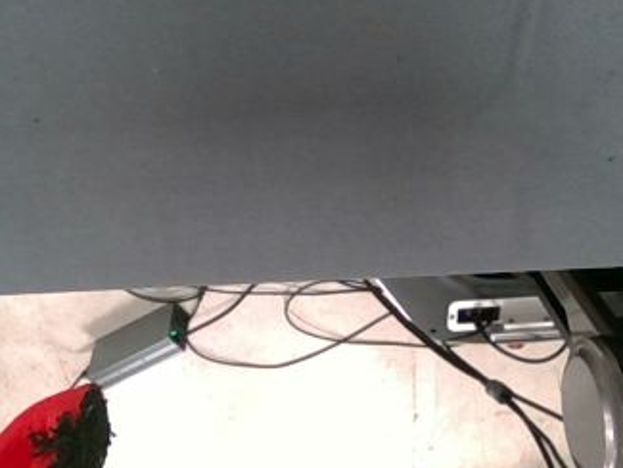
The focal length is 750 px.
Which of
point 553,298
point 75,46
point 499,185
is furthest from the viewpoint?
point 553,298

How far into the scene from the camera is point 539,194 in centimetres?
21.5

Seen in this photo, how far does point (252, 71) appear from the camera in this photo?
0.189m

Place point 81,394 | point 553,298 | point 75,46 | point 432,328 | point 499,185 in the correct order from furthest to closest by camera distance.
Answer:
point 432,328, point 553,298, point 499,185, point 75,46, point 81,394

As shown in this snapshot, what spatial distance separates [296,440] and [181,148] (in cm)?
157.8

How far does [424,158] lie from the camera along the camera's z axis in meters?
0.207

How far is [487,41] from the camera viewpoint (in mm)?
186

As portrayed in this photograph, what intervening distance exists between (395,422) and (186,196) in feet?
5.048

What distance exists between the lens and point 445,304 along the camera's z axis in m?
1.008

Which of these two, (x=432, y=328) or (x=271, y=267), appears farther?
(x=432, y=328)

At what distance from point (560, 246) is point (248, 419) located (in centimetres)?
149.1

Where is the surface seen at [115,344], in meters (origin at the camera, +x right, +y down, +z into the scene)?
(-0.382, 0.216, 1.460)

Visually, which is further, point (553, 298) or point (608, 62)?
point (553, 298)

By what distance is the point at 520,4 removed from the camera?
18.0 centimetres

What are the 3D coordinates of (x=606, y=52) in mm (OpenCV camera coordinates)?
(75, -46, 189)

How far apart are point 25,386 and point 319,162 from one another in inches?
60.93

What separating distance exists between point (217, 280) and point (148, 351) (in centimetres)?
122.2

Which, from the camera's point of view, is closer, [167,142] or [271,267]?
[167,142]

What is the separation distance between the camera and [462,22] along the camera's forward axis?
183 mm

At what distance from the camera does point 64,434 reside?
82 mm

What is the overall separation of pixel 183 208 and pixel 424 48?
8.1cm

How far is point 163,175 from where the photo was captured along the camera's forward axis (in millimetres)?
208

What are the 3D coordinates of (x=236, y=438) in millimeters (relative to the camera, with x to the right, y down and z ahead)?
(-169, 465, 1691)
